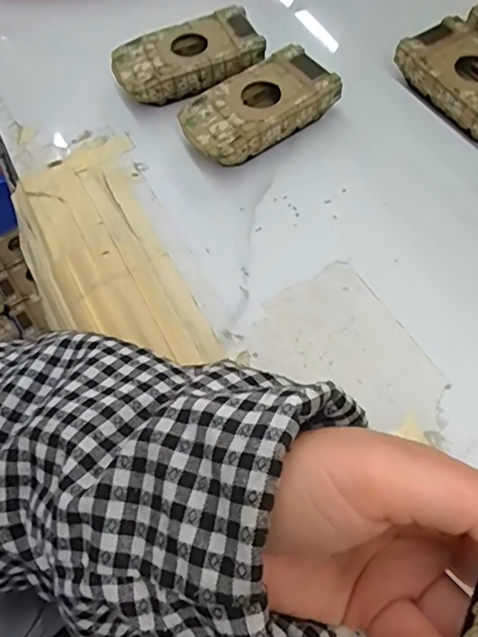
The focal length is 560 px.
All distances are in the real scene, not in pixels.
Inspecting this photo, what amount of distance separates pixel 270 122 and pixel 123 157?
96mm

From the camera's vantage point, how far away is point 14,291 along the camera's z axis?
63.0 cm

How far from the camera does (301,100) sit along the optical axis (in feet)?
1.104

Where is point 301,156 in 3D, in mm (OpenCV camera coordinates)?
(39, -102, 350)

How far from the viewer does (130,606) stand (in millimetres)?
175

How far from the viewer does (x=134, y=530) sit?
0.584 ft

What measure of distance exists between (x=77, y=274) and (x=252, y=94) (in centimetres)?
15.8

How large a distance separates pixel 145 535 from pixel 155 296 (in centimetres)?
14.9

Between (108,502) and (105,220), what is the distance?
193mm

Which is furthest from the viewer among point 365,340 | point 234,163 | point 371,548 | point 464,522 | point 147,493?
point 234,163

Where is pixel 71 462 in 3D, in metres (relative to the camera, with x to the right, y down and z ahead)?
(-0.058, 0.050, 0.193)

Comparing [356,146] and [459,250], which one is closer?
[459,250]

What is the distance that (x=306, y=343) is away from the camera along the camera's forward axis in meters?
0.287

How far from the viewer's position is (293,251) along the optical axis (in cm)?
31.5

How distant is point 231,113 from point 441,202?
135mm

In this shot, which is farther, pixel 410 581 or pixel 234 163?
pixel 234 163

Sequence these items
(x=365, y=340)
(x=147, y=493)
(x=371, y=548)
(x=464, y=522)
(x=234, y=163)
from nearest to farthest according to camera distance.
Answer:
(x=464, y=522) < (x=147, y=493) < (x=371, y=548) < (x=365, y=340) < (x=234, y=163)

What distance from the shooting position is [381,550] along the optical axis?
0.198m

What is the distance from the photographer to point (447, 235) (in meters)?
0.314

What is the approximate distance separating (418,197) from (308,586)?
0.227 m

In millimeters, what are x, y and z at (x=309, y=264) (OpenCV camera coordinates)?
(39, -30, 310)

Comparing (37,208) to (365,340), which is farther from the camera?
(37,208)

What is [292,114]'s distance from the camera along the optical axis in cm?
33.6
